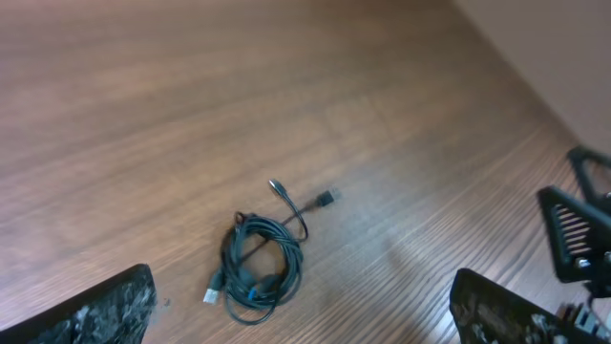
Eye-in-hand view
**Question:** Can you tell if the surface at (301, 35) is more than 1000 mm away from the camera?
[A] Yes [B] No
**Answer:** B

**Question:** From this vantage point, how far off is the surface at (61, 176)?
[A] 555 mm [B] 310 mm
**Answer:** B

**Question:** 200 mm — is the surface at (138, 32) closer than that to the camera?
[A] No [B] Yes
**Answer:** A

